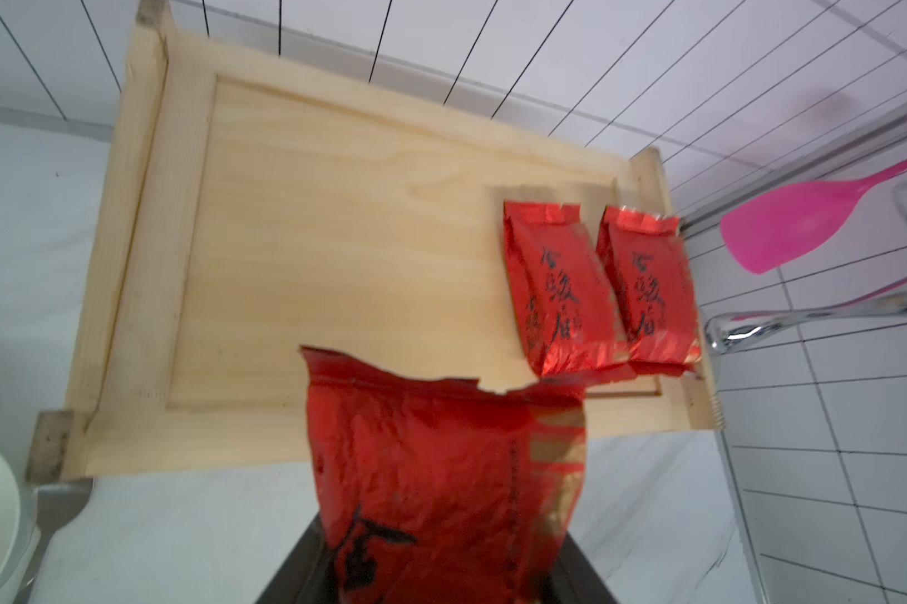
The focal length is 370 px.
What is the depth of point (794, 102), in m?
0.419
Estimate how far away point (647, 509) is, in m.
0.457
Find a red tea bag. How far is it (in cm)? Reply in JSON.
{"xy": [570, 326], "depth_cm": 18.9}
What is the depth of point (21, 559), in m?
0.255
